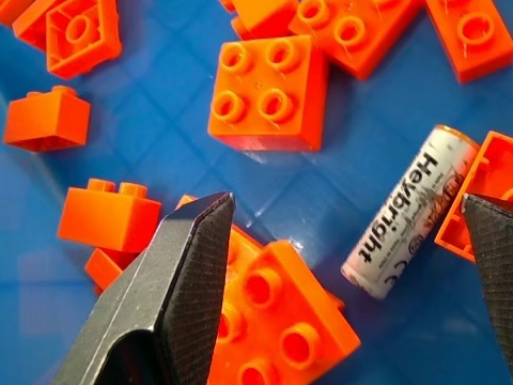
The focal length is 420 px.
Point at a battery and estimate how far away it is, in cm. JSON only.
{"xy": [426, 187], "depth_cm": 11.5}
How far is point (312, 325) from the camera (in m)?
0.105
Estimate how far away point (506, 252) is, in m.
0.082
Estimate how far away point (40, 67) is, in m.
0.212
